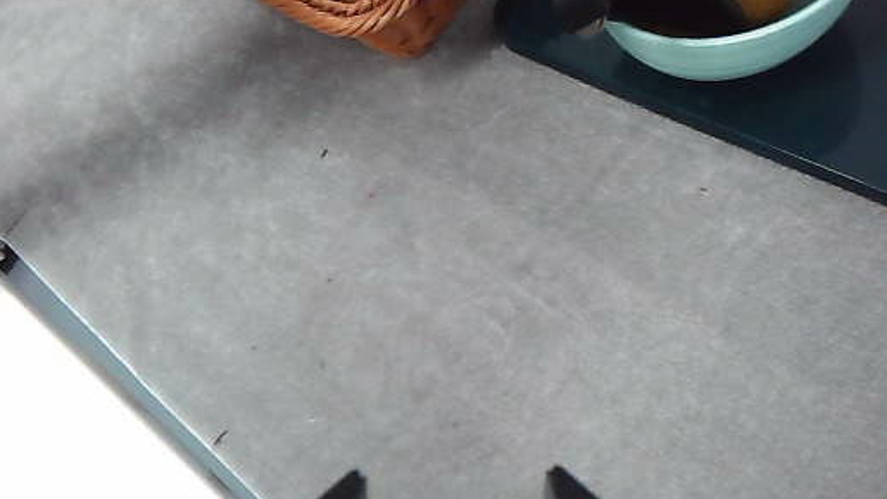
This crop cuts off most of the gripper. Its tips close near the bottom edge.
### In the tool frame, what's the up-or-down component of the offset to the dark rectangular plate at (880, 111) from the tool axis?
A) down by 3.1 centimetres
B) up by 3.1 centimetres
B

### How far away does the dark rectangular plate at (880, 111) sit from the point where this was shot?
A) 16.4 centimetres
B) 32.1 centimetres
B

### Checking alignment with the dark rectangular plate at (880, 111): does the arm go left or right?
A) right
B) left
A

